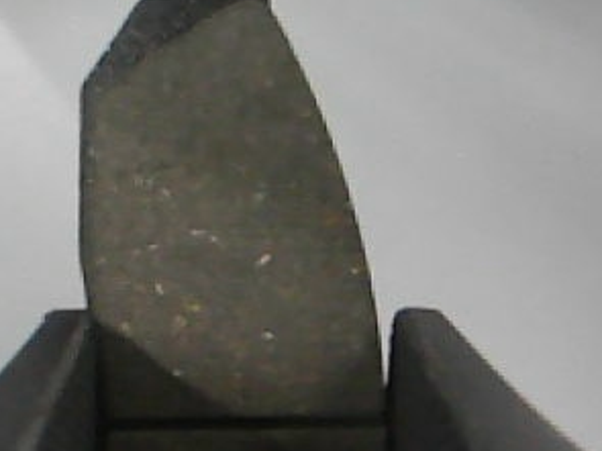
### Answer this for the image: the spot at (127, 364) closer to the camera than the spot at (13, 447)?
No.

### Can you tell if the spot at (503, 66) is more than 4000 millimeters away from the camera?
No.

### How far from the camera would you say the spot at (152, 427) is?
The spot at (152, 427) sits about 116 millimeters away.

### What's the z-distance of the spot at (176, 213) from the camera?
Its depth is about 126 millimeters.

